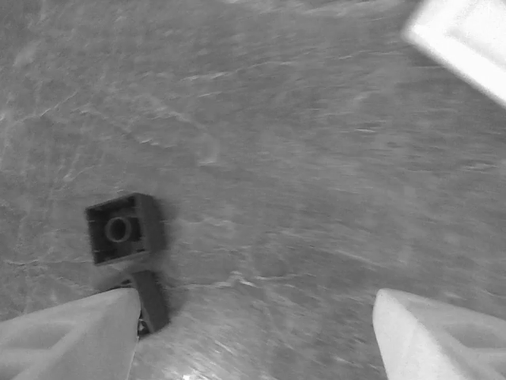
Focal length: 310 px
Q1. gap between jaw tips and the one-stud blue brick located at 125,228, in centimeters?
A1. Approximately 10.2 cm

